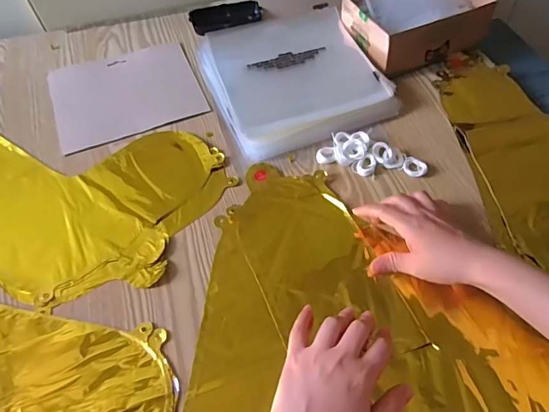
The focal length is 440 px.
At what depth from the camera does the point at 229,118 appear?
0.569 m

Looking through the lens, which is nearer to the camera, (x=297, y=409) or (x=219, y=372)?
(x=297, y=409)

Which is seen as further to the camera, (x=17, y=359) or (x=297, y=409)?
(x=17, y=359)

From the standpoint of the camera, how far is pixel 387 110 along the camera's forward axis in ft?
1.854

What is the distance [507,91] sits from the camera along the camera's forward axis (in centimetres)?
57.9

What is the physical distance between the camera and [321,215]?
487 millimetres

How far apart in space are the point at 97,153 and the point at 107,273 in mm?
178

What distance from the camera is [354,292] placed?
43.6 cm

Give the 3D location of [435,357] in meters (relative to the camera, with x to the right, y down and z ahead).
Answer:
(0.148, 0.140, 0.391)

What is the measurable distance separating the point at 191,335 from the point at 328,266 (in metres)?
0.152

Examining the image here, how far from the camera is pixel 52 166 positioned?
56.4 centimetres

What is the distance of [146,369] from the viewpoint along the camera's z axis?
409 millimetres

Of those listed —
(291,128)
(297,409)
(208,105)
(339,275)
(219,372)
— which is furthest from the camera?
(208,105)

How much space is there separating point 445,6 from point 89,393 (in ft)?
2.096

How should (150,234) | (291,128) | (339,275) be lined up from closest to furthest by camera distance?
(339,275) → (150,234) → (291,128)

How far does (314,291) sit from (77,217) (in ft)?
0.934

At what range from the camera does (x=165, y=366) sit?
1.341 feet

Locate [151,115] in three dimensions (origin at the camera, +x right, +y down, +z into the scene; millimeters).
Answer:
(-169, -125, 616)

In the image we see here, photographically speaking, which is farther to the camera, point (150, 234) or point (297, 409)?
point (150, 234)

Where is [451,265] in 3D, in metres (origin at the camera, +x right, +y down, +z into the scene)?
(0.165, 0.055, 0.396)

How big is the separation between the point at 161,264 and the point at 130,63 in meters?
0.358

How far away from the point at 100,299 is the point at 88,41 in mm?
452

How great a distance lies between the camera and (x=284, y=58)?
2.025ft
